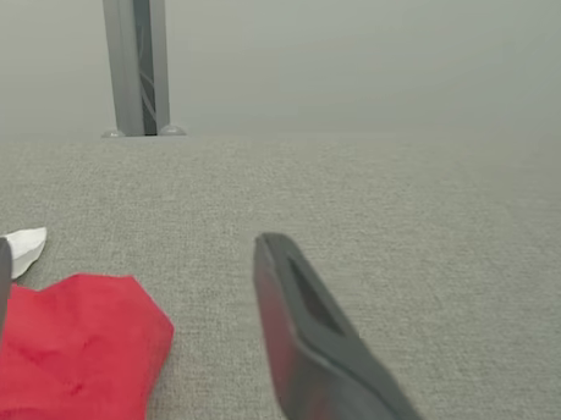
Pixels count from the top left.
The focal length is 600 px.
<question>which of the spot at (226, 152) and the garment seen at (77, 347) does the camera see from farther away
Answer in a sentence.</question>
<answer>As for the spot at (226, 152) and the garment seen at (77, 347), the farther away is the spot at (226, 152).</answer>
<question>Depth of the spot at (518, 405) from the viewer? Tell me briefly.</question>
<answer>The spot at (518, 405) is at a depth of 24.2 centimeters.</answer>
